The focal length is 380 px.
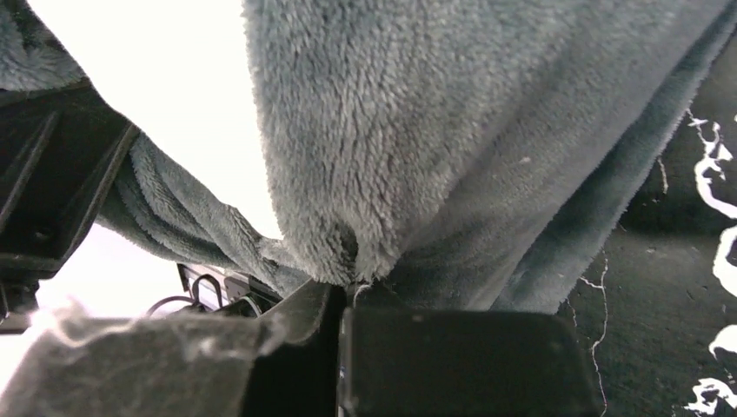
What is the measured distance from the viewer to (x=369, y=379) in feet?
0.101

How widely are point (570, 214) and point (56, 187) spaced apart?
0.719 ft

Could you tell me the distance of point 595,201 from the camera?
181mm

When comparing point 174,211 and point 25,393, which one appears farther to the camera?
point 174,211

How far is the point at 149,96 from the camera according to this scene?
9.4 cm

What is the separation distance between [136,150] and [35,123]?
3.0cm

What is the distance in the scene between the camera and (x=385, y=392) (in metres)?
0.030

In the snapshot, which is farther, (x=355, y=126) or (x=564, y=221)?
(x=564, y=221)

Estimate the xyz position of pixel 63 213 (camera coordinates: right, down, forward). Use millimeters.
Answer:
(-112, 0, 136)

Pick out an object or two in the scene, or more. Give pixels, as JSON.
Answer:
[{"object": "pillow", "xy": [348, 113]}]

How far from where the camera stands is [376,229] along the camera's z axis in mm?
93

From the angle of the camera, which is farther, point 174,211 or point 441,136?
point 174,211

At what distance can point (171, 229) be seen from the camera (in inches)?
6.37

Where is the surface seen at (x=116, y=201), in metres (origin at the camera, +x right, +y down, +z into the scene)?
(-0.102, -0.004, 0.151)

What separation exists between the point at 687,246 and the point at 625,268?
0.028m

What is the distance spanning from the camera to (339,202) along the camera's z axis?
0.294 feet

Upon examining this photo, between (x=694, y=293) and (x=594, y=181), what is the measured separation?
68 mm

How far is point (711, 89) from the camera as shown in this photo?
15.1 cm
